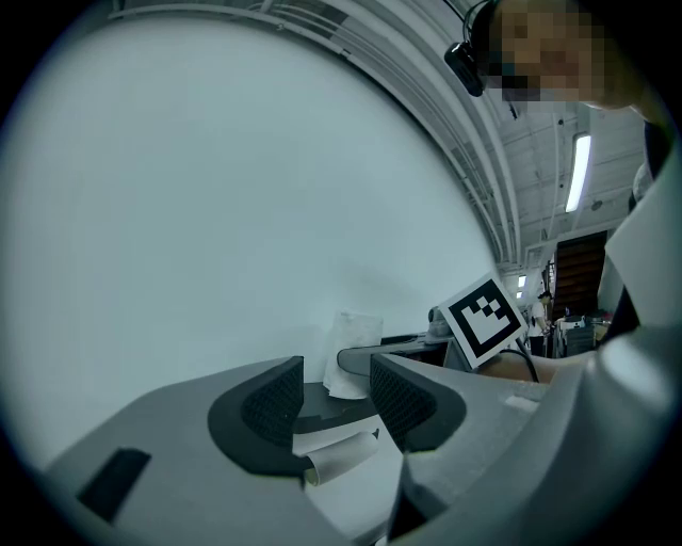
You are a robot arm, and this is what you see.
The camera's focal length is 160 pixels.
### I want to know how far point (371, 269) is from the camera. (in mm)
It's roughly 339 millimetres from the lens.

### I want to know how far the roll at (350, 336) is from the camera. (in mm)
It's roughly 181 millimetres from the lens.

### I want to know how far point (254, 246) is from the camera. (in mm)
It's roughly 211 millimetres from the lens.

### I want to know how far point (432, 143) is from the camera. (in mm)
It's roughly 1126 millimetres from the lens.

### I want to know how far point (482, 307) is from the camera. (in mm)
It's roughly 114 millimetres from the lens.

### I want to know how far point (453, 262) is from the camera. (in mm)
It's roughly 692 millimetres from the lens.

